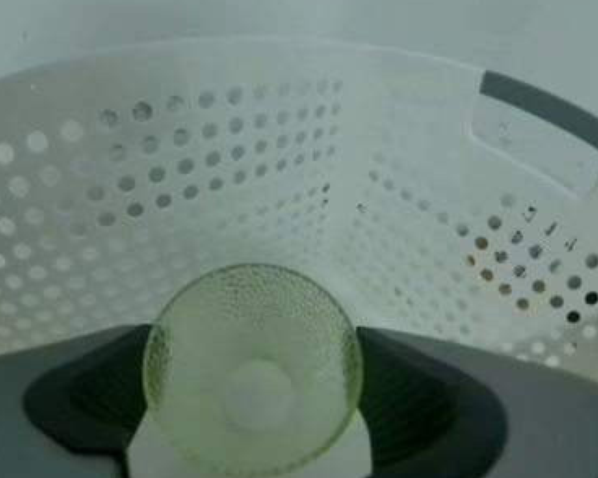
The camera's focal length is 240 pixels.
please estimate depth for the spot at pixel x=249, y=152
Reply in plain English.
Looks like 14.1 cm.
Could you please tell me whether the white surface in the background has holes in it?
Yes, it has many.
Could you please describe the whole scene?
A gripper with dark, ribbed pads is holding a translucent, pale green cup with a textured surface. Behind it is a white plastic basket with rows of round holes. A grey strip runs along part of the basket's rim at the upper right.
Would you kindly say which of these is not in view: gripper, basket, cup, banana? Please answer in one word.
Banana
